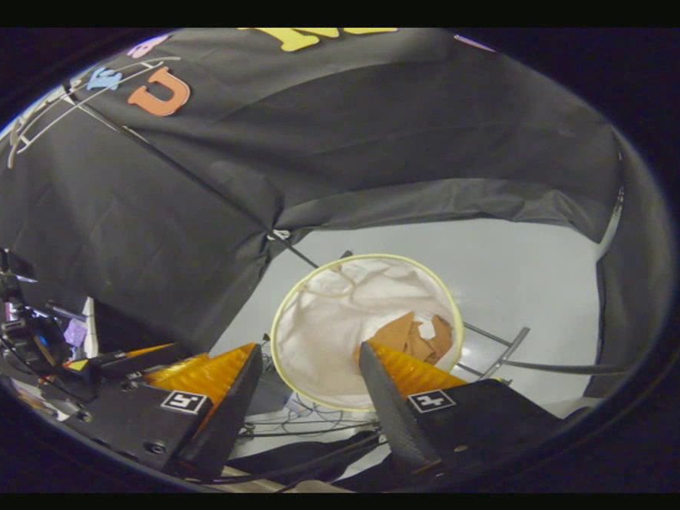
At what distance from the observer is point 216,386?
0.255ft

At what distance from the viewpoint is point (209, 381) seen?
80 mm

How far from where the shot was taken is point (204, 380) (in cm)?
8.0

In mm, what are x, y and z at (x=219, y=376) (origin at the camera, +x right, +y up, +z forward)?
(-59, -68, 88)

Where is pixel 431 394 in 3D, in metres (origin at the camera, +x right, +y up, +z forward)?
(0.041, -0.063, 0.071)

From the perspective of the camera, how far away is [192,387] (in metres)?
0.07

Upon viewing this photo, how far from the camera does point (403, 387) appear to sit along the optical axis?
8.7cm

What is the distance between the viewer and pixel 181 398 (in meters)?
0.05

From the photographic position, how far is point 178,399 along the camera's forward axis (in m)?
0.05

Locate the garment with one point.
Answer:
[410,335]

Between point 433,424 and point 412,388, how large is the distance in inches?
1.34

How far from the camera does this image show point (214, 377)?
3.36 inches
